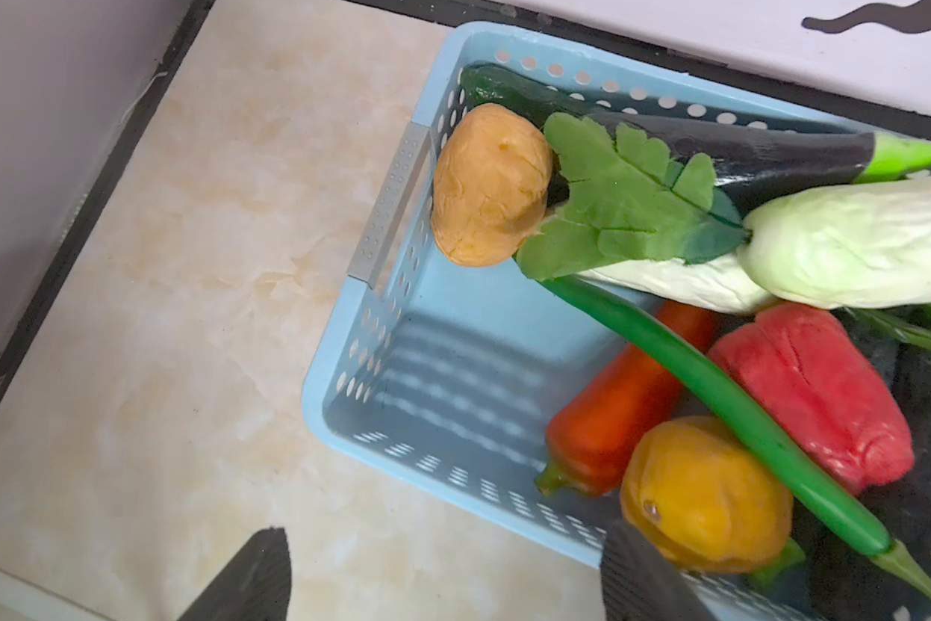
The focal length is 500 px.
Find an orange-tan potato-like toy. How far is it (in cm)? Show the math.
Position in the image: (494, 166)
Edge pixels: (475, 266), (505, 108)
Size in the image = √((505 − 475)² + (266 − 108)²) = 161 px
Physical size ≈ 8.0 cm
Depth = focal length × physical size / size in the image = 500 × 8.0 / 161 = 24.8 cm
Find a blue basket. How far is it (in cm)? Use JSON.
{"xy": [444, 374], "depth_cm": 29.0}
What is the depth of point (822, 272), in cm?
19.7
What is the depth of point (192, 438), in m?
0.292
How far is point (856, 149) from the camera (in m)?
0.212
